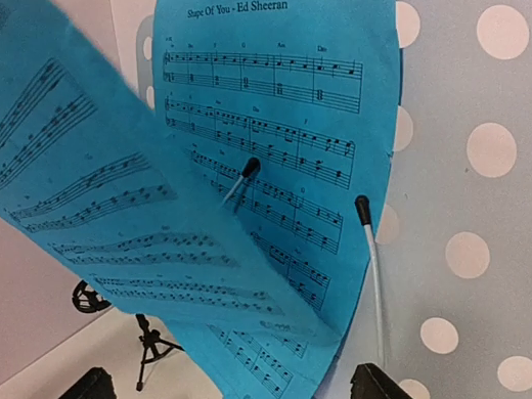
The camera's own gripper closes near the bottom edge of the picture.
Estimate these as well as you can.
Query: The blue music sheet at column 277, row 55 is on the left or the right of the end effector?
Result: right
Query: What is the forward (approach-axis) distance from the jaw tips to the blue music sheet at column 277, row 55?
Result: about 11.4 cm
